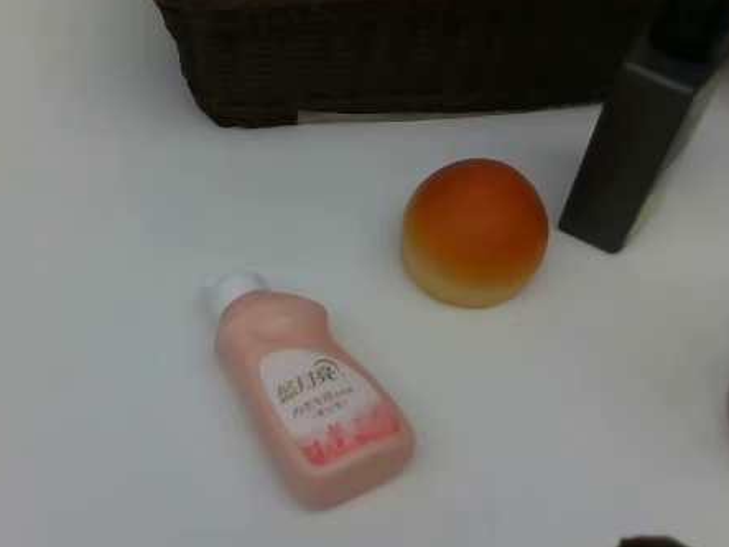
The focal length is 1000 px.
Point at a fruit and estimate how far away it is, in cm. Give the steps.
Position in the image: (474, 231)
Endpoints: (475, 160), (475, 307)
Apparent size = 307 - 160 = 147 px
True size ≈ 6.8 cm
Distance from the camera = focal length × true size / apparent size = 1000 × 6.8 / 147 = 46.3 cm
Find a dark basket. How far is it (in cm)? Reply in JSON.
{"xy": [410, 46], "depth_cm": 51.0}
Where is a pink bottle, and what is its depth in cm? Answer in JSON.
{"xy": [311, 409], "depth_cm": 40.8}
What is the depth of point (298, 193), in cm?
52.1
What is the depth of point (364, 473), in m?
0.40
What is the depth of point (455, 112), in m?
0.56
